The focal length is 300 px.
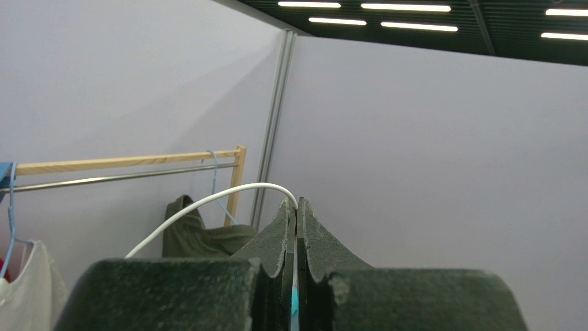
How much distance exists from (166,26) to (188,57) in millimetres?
84

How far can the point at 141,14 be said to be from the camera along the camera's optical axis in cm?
62.2

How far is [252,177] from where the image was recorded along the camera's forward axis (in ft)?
3.468

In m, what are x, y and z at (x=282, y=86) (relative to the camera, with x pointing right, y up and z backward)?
(-0.054, 0.276, -1.008)

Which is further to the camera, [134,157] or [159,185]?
[159,185]

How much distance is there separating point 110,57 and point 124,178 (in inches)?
10.27

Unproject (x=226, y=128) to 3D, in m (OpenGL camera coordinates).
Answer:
(-0.216, 0.121, -0.898)

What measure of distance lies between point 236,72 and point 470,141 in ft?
2.123

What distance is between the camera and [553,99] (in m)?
0.618

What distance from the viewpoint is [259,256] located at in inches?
3.03

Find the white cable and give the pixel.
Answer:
(206, 200)

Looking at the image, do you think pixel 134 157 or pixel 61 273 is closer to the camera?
pixel 134 157

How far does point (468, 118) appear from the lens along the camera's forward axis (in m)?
0.710

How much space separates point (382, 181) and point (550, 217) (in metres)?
0.376

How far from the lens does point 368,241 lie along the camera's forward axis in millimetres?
886

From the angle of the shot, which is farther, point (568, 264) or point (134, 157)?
point (568, 264)

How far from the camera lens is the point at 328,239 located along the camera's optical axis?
91mm

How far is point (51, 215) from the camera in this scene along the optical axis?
0.606 metres
